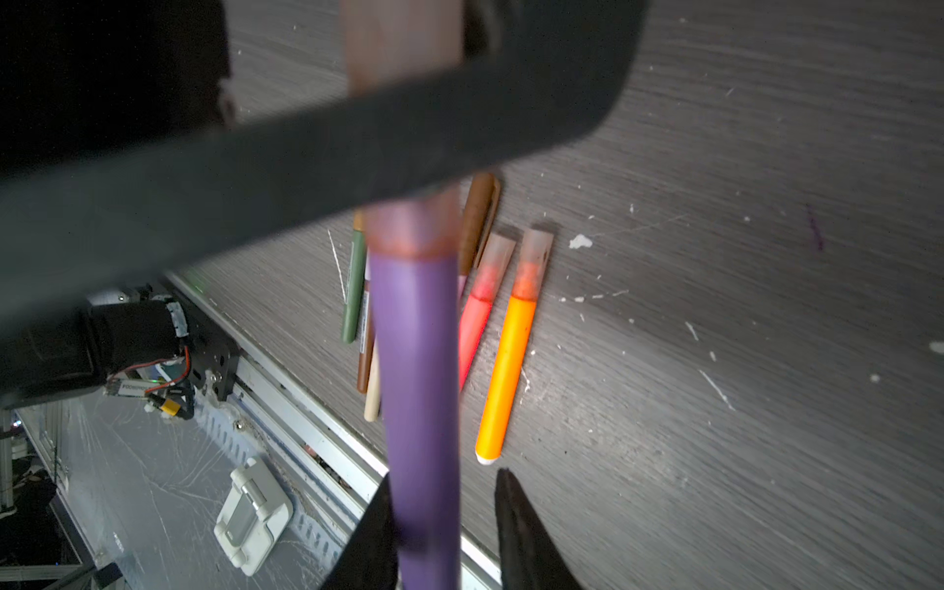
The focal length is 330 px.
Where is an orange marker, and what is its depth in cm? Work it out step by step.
Pixel: (536, 247)
Endpoints: (483, 463), (540, 231)
Size in pixels = sqrt((540 - 483)**2 + (463 - 231)**2) = 239 px
Actual size ~ 13.0 cm
Depth = focal length * actual size / size in pixels = 330 * 13.0 / 239 = 17.9 cm
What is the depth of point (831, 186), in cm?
13.0
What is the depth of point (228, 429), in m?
0.335
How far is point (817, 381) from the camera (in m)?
0.137
